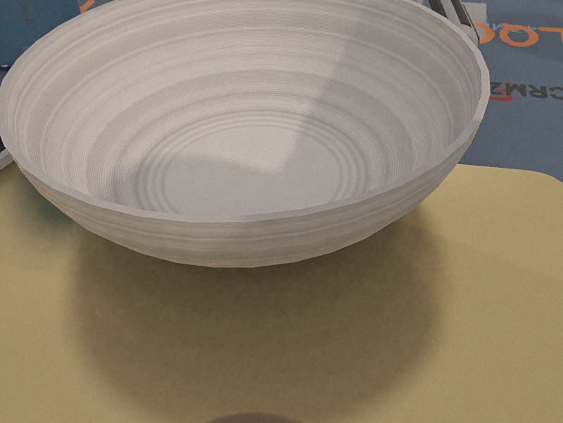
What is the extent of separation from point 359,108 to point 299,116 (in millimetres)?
31

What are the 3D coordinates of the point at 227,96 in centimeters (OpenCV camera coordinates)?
(-2.8, -5.9, 34.4)

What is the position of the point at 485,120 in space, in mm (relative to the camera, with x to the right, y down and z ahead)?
(103, -46, 339)

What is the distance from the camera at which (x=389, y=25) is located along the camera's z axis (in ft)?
1.054

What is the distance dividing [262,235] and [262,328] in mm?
52

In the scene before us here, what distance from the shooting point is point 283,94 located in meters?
0.344

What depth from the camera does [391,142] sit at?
303mm

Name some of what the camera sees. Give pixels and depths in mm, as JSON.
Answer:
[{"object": "bowl", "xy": [243, 122], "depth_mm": 336}]

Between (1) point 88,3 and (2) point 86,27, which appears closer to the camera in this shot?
(2) point 86,27

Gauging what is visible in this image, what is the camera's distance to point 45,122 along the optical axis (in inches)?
11.13

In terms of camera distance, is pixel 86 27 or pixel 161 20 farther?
pixel 161 20

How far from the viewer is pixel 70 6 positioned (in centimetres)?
39.7

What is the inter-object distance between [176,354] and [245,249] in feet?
0.170

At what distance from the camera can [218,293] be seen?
25.4 cm

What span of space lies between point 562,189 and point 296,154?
11.9 centimetres

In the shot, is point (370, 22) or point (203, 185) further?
point (370, 22)

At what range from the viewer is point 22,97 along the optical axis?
27.3 cm

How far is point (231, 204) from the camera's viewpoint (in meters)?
0.288
